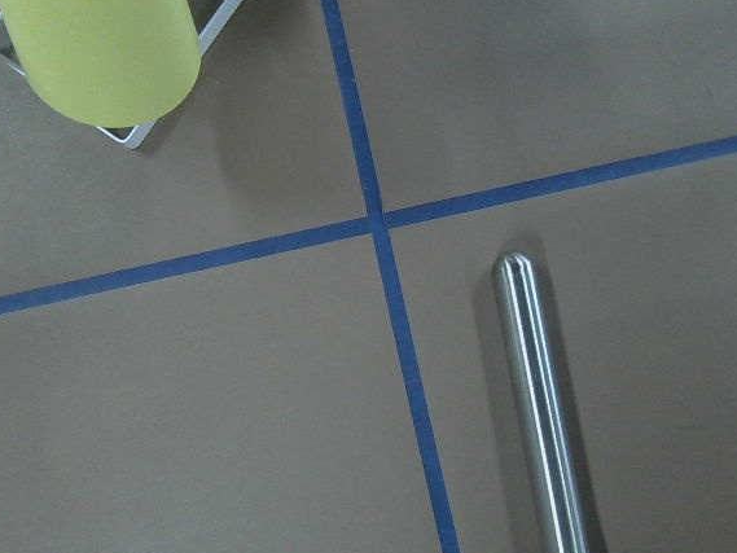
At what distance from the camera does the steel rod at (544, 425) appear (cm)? 32.6
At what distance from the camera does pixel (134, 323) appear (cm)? 34.9
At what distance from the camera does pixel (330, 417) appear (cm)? 34.4
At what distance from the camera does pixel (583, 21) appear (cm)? 35.1
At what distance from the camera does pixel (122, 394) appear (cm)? 34.7
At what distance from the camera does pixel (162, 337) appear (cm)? 34.8
